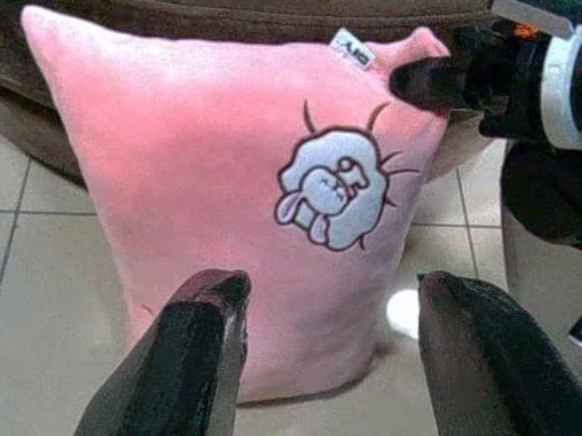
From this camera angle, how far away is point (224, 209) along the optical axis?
36.5 cm

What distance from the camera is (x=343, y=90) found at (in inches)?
13.38

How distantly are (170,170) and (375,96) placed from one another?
137 millimetres

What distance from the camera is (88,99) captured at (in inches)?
13.17

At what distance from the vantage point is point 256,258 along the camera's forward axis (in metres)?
0.390

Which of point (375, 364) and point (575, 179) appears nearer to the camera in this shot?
point (575, 179)

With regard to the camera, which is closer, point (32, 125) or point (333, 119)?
point (333, 119)

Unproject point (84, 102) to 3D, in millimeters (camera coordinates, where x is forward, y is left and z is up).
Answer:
(337, 127, 71)

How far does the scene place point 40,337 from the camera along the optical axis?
1.883ft

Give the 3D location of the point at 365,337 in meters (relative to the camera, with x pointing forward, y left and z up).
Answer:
(0.511, -0.071, -0.114)

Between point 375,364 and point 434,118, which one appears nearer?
point 434,118

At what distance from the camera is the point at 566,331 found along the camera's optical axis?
45.0 centimetres

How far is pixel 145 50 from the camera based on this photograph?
326 mm

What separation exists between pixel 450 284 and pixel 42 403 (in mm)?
560

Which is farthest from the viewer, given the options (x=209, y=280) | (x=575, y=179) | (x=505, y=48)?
(x=575, y=179)

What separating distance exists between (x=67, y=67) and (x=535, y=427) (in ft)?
1.100

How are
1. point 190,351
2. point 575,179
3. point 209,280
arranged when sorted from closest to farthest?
1. point 190,351
2. point 209,280
3. point 575,179

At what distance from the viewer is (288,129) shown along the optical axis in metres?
0.337

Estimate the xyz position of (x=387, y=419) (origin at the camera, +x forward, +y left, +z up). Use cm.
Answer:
(56.9, -10.2, -21.4)

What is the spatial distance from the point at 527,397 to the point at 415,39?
317mm

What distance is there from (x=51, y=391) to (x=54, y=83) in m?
0.347

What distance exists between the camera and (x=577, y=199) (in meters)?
0.354

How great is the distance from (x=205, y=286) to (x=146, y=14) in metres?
0.319
